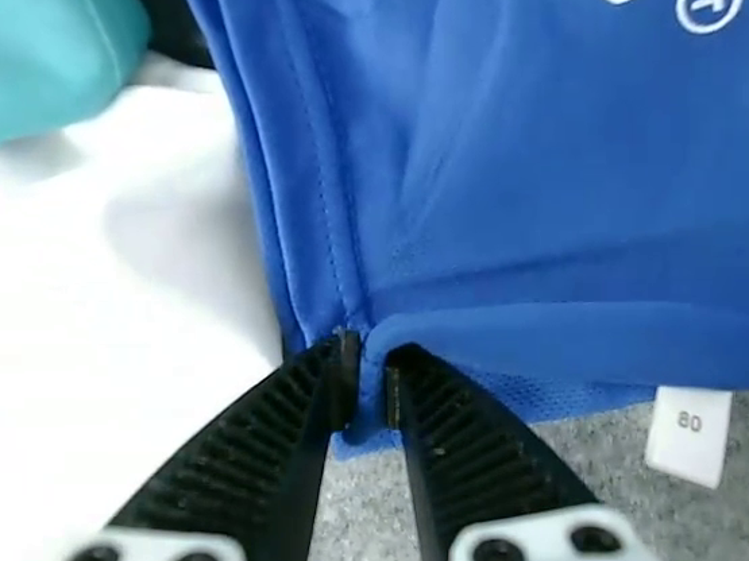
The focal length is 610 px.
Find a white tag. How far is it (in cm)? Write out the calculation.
Pixel: (690, 437)
Edge pixels: (649, 429), (727, 441)
Size in the image = sqrt((727 - 649)^2 + (441 - 429)^2) = 79 px
Real size ≈ 1.8 cm
Distance from the camera = focal length * real size / size in the image = 610 * 1.8 / 79 = 13.9 cm
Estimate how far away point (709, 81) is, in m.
0.132
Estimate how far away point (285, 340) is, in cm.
14.2
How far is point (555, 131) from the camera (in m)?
0.133
